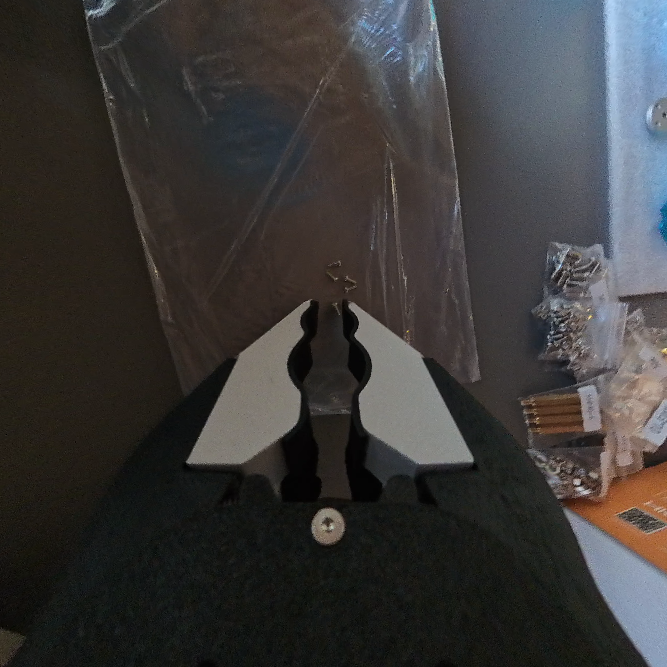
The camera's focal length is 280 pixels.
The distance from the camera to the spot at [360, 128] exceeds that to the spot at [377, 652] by 12 centimeters.
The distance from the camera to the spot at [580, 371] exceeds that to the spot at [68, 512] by 3 centimeters.
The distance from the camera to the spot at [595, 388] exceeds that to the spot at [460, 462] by 11 centimeters.
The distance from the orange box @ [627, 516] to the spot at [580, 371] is 9 centimeters.
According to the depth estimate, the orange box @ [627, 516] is 17 centimeters from the camera.
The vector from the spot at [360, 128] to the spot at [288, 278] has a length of 9 centimeters.
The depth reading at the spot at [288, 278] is 16 centimeters.
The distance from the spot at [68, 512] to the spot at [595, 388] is 31 centimeters.
